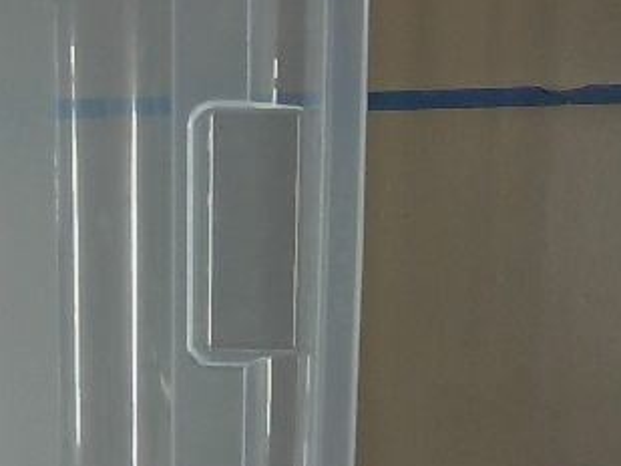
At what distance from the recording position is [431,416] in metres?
0.530

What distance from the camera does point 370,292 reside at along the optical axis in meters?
0.510

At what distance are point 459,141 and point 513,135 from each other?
0.094 ft

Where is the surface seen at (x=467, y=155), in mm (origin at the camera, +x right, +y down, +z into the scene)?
(81, -41, 500)

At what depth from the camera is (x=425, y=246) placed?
0.508 metres

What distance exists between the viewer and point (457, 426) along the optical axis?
533mm

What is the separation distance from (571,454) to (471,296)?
11.0 cm

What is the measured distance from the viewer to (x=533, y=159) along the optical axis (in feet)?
1.659

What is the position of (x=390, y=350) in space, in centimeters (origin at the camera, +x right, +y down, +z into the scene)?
(4.2, 6.3, 51.8)

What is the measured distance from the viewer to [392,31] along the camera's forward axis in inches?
18.90

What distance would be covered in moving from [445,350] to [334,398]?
0.717ft

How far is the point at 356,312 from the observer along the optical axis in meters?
0.304

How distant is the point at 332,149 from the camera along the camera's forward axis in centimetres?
29.3

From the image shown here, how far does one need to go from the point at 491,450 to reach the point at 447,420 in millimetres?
31

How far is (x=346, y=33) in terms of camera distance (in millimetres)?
292

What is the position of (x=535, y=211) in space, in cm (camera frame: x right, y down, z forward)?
(11.8, -1.2, 51.2)

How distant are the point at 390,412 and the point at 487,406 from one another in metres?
0.053
